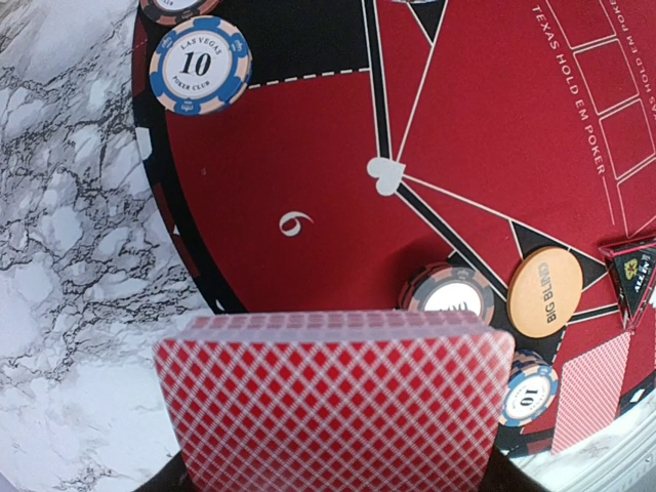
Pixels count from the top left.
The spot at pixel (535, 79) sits 0.132 m from the camera.
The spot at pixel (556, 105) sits 0.135 m from the camera.
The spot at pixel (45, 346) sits 0.153 m from the camera.
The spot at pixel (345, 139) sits 0.136 m from the camera.
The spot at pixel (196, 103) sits 0.113 m from the camera.
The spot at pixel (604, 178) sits 0.144 m from the camera.
